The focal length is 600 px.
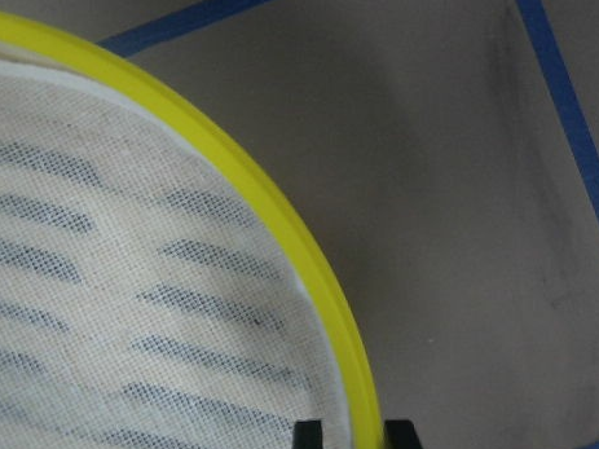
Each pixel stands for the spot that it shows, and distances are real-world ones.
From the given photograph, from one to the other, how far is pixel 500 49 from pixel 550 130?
0.132 feet

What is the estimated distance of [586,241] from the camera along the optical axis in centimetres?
25.7

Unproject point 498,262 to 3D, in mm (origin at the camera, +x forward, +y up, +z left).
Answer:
(257, -16, -85)

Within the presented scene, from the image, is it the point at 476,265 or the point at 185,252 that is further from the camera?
the point at 476,265

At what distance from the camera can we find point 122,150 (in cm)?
16.7

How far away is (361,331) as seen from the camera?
257mm

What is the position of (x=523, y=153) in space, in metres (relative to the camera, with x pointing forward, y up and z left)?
(0.256, 0.030, -0.095)

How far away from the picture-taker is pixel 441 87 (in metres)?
0.255

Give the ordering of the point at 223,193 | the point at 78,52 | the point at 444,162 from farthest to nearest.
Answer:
the point at 444,162 → the point at 223,193 → the point at 78,52

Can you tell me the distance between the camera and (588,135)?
10.09 inches

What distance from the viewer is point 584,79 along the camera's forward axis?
0.256m

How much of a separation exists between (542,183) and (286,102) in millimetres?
114

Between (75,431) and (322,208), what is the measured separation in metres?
0.128

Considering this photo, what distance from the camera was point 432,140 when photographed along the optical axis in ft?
0.839

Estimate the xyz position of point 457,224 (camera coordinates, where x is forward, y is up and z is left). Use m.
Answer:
(0.256, 0.000, -0.067)

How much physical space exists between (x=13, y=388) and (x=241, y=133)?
0.428 feet

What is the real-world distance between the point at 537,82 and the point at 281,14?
112 mm

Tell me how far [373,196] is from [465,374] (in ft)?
0.284

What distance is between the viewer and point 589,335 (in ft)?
0.845

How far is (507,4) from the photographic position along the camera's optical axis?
255 millimetres

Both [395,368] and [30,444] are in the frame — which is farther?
[395,368]

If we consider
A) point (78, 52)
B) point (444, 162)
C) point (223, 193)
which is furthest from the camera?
point (444, 162)

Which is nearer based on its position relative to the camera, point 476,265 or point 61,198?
point 61,198
